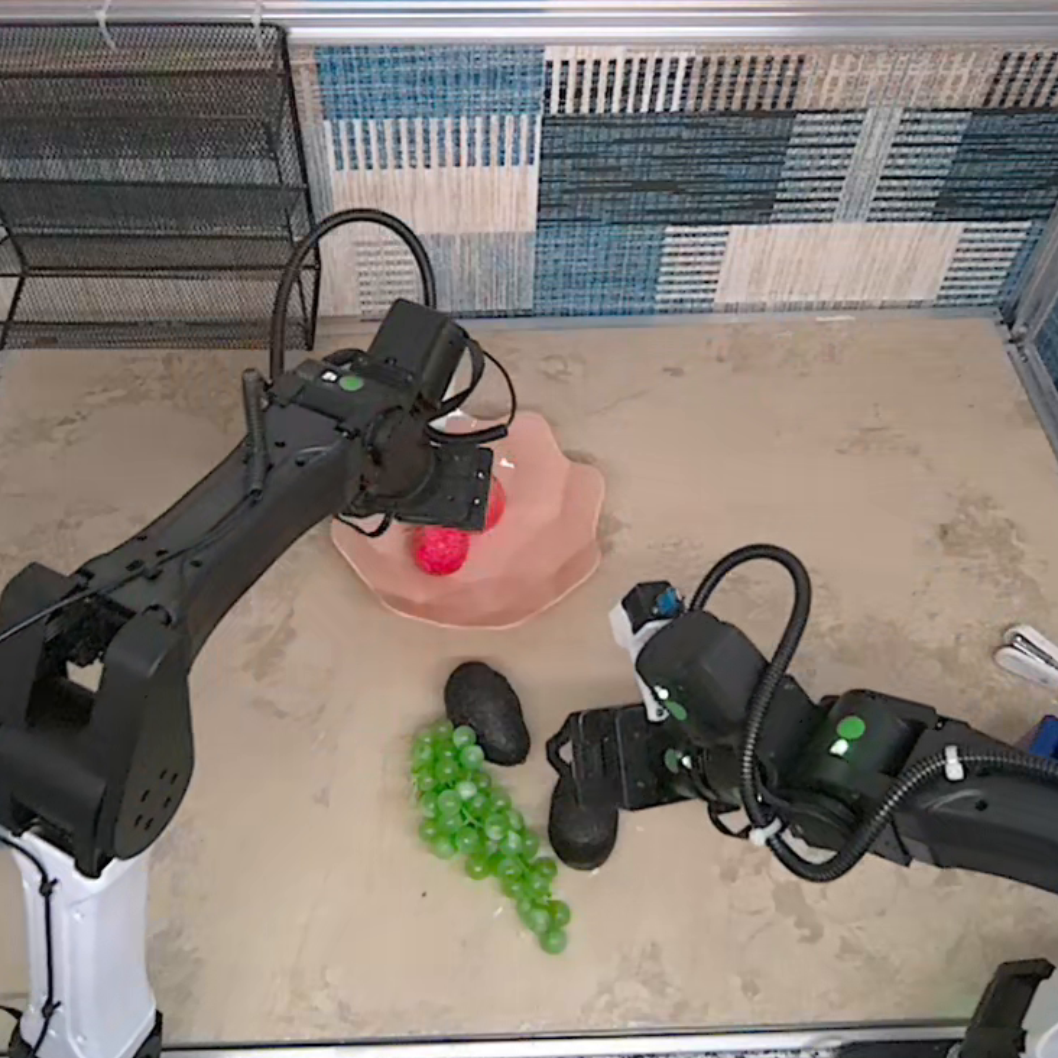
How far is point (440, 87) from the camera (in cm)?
105.2
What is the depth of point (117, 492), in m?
1.10
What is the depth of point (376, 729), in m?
0.93
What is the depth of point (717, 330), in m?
1.23
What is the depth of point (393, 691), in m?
0.94
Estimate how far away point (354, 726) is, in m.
0.93
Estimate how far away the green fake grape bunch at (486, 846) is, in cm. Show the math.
Edges: (418, 736), (555, 956)
True size ~ 18.9 cm
Apparent size = sqrt((555 - 418)**2 + (956 - 736)**2) = 259 px
Focal length ~ 1100 px
Depth = focal length * true size / apparent size = 1100 * 18.9 / 259 = 80.3 cm
